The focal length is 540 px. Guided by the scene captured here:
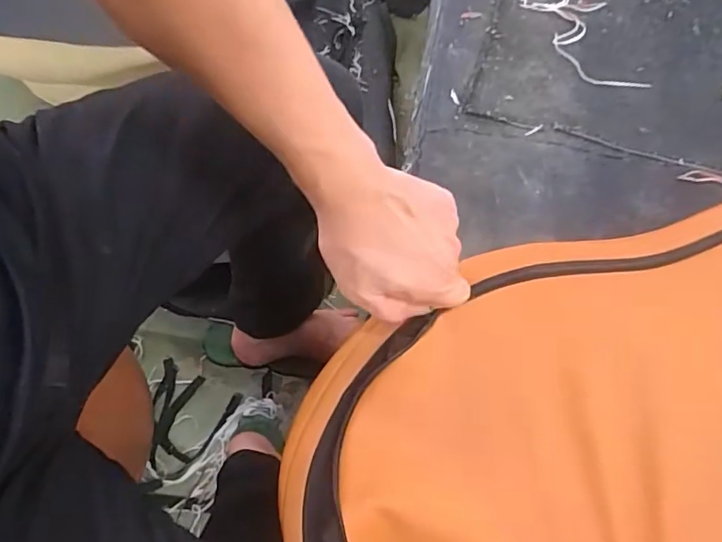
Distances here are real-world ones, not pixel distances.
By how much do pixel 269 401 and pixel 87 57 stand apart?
1.846 feet

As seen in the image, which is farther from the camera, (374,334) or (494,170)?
(494,170)

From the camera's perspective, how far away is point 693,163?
72.5 centimetres

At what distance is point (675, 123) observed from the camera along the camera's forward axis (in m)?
0.744

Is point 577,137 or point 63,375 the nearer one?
point 63,375

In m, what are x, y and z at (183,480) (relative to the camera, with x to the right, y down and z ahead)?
(-0.270, 0.318, 0.793)

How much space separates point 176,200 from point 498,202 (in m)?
0.391

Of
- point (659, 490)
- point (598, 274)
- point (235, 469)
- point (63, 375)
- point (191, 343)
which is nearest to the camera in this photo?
point (63, 375)

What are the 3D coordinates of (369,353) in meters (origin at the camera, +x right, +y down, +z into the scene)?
(0.005, 0.066, 0.437)

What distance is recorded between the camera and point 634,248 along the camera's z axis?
0.453 meters

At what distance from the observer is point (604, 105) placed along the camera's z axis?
0.748 m

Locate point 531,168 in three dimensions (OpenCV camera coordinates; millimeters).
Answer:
(208, -126, 701)

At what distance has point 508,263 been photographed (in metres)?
0.454

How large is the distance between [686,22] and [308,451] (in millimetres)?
782

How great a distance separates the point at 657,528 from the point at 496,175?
0.419m

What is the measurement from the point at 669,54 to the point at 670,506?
2.044 feet

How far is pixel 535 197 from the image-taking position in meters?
0.687

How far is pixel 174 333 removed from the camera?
2.867 ft

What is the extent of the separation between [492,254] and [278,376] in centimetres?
50.9

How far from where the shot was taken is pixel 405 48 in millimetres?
1078

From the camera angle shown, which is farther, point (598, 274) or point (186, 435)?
point (186, 435)

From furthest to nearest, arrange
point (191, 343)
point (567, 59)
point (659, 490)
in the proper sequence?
point (191, 343)
point (567, 59)
point (659, 490)

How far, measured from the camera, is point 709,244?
449mm
